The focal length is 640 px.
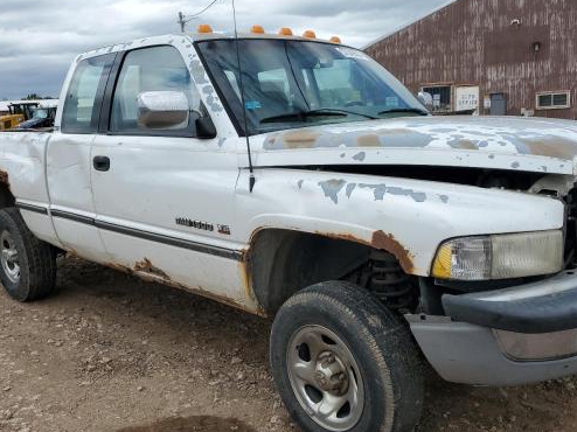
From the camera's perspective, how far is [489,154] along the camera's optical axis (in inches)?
94.9

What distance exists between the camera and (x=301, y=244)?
324 centimetres

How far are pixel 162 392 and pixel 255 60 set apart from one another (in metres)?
1.97

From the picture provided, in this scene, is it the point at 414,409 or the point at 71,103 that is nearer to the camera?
the point at 414,409

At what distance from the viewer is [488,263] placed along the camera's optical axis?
2.32m

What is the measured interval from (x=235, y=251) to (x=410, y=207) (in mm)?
1067

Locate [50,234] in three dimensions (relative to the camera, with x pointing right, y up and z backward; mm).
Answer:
(-1766, -135, -4797)

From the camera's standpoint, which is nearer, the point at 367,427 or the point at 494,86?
the point at 367,427

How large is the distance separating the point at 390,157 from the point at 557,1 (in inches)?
945

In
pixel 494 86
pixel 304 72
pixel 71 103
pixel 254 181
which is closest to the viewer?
pixel 254 181

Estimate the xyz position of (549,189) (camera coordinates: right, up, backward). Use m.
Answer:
(1.00, 0.10, -2.43)

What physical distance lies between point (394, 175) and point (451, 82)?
2448cm

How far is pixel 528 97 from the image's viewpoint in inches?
963

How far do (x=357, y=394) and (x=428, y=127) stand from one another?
119cm

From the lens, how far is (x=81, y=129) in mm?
4340

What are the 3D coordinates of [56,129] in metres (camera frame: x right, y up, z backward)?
(-1.66, 0.62, -4.63)

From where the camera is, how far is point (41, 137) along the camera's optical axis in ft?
15.4

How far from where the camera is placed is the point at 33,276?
5.21 meters

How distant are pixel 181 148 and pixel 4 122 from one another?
2997cm

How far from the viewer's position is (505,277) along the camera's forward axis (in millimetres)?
2328

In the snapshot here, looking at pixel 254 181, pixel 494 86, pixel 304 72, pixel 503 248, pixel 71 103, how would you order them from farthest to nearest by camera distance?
pixel 494 86
pixel 71 103
pixel 304 72
pixel 254 181
pixel 503 248

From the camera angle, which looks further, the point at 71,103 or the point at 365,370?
the point at 71,103

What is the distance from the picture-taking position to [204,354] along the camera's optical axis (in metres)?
4.20
